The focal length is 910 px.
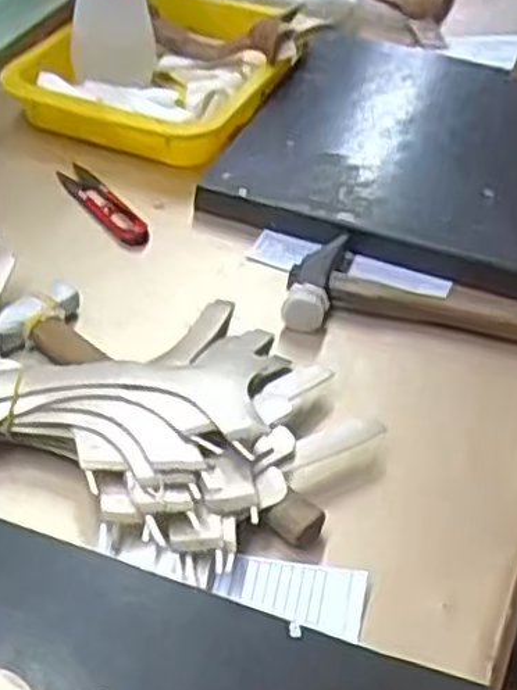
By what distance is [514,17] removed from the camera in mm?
1035

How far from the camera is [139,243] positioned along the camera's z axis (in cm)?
68.2

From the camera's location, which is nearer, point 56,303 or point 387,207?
point 56,303

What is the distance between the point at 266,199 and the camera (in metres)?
0.70

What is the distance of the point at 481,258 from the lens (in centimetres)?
66.2

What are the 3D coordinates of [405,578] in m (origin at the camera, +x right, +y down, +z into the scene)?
(0.078, 0.124, 0.473)

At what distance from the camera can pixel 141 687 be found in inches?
15.48

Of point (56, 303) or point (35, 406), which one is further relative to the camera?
point (56, 303)

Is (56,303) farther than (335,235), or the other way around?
(335,235)

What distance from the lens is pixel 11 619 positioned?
1.346 feet

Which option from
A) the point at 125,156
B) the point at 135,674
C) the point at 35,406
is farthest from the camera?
the point at 125,156

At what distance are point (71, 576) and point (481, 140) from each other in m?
0.55

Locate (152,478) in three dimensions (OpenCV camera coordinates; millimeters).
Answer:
(-54, 69, 458)

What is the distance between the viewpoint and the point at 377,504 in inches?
20.36

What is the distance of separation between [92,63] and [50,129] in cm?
7.1

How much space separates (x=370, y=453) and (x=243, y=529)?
0.326 feet

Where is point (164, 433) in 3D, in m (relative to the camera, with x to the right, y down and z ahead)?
(-0.050, 0.048, 0.479)

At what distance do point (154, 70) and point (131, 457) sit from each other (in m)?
0.48

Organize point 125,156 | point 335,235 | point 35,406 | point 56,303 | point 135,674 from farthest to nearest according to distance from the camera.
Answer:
point 125,156, point 335,235, point 56,303, point 35,406, point 135,674

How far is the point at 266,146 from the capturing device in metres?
0.74

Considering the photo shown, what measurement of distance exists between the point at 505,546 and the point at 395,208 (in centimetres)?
28.0

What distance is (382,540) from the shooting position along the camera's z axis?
493mm

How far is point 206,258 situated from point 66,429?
220 millimetres
